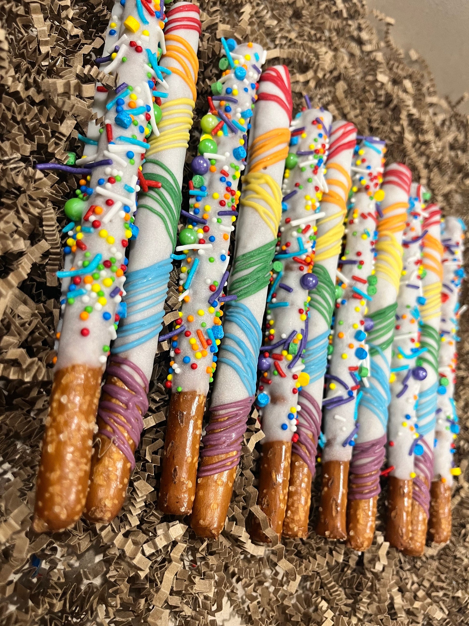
* **foreground pick, the spot at pixel (291, 217) vs the spot at pixel (103, 459):** spot at pixel (103, 459)
* **measured depth of the chocolate dipped pretzel rod near (145, 269) (inches):** 8.4
* **the spot at pixel (348, 218) z distance from camera (inches):** 10.8
* **distance camera to the spot at pixel (178, 367) (inches):** 8.8
* **the chocolate dipped pretzel rod near (145, 269) distance from the spot at pixel (348, 218) (inches):** 4.2
* **distance between the spot at pixel (103, 459) and the spot at pixel (291, 217) (inches):** 4.8
